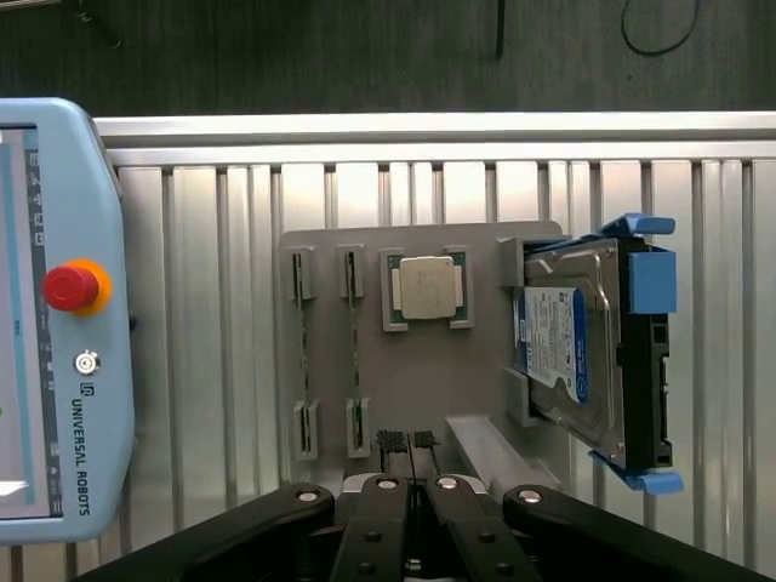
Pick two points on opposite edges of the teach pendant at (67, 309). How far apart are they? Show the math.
True span ≈ 29.5 cm
Edges: (67, 101), (67, 542)
Apparent span = 542 - 101 = 441 px
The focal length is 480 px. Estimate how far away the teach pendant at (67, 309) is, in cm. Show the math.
Distance from the camera = focal length * true span / apparent span = 480 * 29.5 / 441 = 32.1 cm
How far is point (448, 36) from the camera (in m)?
1.196
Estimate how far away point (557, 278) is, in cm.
26.5
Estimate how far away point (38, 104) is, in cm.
30.6
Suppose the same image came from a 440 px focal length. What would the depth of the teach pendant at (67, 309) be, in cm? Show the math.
Distance from the camera = focal length * true span / apparent span = 440 * 29.5 / 441 = 29.4 cm
